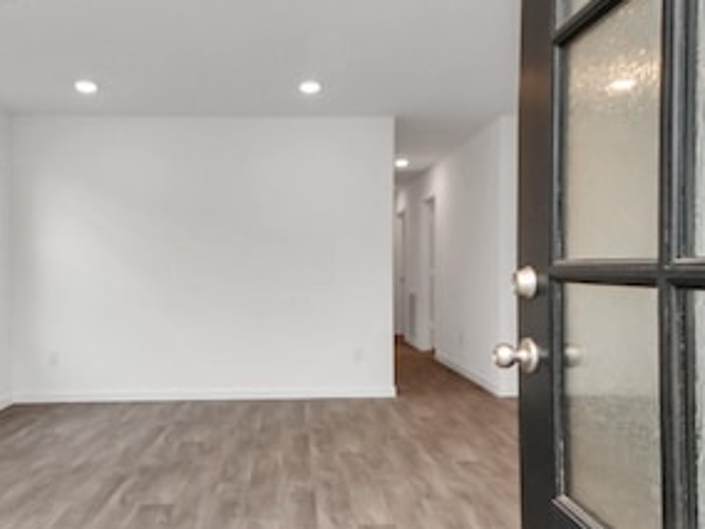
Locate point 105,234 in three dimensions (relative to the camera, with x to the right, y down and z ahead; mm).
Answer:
(-2049, -249, 5623)

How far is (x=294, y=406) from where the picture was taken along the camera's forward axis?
5498 millimetres

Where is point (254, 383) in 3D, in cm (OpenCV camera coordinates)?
(-83, 99, 578)

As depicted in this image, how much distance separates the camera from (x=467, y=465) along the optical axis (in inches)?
154

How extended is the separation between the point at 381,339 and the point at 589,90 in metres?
5.01

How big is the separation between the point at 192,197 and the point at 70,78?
1501mm

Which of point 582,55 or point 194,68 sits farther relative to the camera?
point 194,68

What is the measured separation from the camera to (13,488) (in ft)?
11.1

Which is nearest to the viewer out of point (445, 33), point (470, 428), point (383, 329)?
point (445, 33)

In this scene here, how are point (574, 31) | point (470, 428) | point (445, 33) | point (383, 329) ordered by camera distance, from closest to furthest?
point (574, 31), point (445, 33), point (470, 428), point (383, 329)

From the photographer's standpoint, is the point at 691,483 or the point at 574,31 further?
the point at 574,31

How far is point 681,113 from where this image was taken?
28.9 inches

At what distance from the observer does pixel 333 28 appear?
3.65 meters

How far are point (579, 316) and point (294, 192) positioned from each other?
4.94 metres

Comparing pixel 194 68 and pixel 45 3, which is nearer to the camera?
pixel 45 3

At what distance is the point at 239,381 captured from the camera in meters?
5.76

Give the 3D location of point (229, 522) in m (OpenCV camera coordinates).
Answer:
(-0.53, 1.11, 2.97)

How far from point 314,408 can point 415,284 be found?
14.0 ft

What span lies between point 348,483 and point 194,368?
252 cm

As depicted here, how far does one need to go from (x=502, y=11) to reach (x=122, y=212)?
3.51 m

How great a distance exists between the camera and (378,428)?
4.79 m

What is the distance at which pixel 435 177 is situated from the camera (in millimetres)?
8217

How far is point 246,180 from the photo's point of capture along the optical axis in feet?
18.8
